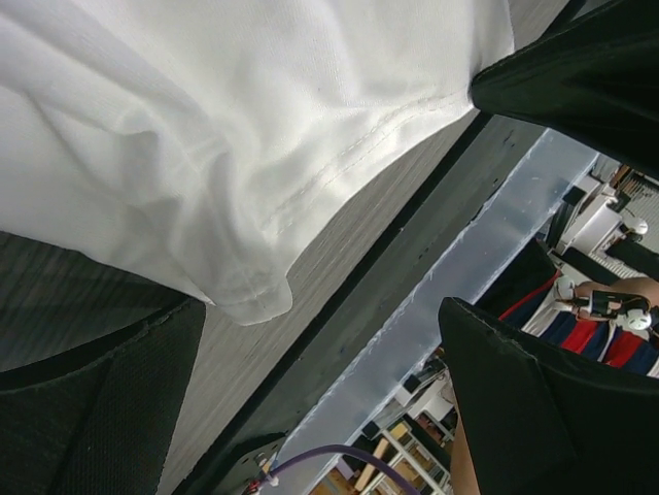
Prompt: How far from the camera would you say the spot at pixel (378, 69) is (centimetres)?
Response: 11.4 centimetres

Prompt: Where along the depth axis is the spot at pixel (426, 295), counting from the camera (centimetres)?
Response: 40.1 centimetres

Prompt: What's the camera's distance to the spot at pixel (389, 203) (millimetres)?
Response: 214 millimetres

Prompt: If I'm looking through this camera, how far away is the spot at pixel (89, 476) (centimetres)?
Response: 7.8 centimetres

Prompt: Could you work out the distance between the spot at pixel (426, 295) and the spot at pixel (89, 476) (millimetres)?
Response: 353 millimetres

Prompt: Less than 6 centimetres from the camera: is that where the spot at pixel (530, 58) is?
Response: nope

